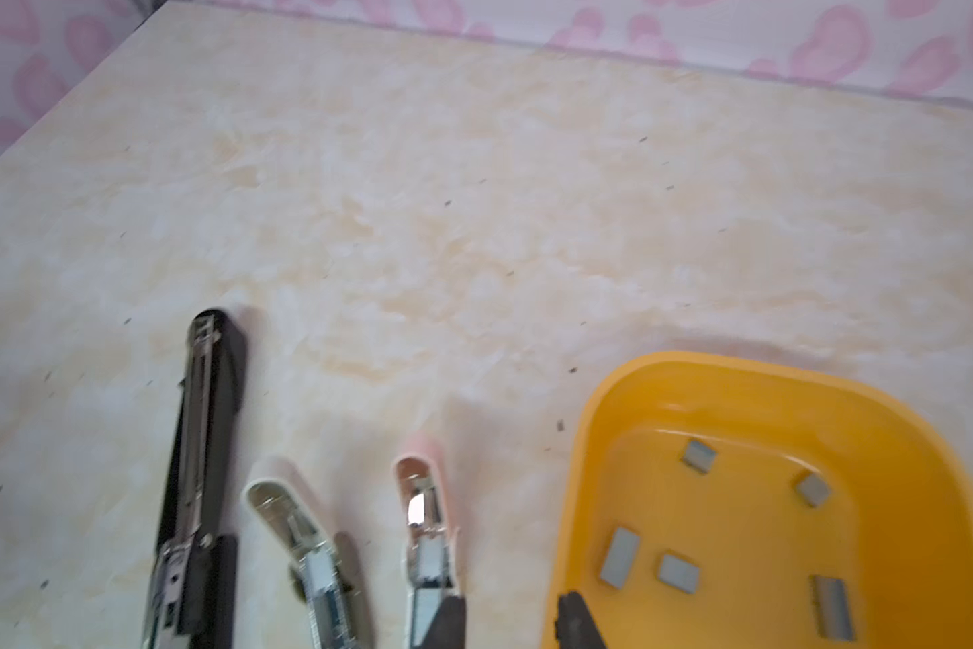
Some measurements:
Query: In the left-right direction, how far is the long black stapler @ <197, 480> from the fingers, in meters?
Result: 0.174 meters to the left
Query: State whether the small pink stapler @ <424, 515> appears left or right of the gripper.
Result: Left
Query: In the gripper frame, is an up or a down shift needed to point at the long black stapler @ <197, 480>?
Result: Down
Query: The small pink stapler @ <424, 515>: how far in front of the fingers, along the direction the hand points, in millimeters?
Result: Roughly 108 millimeters
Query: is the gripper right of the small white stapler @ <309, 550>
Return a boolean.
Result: True
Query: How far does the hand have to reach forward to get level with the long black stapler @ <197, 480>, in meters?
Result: Roughly 0.139 meters
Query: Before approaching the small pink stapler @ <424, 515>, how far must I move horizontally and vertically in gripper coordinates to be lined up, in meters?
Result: 0.041 meters to the left, then 0.078 meters down
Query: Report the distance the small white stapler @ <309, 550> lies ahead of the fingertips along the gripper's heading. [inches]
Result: Roughly 4.1 inches
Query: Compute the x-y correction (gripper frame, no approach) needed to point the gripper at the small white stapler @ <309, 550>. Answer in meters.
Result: 0.099 meters to the left, then 0.096 meters down
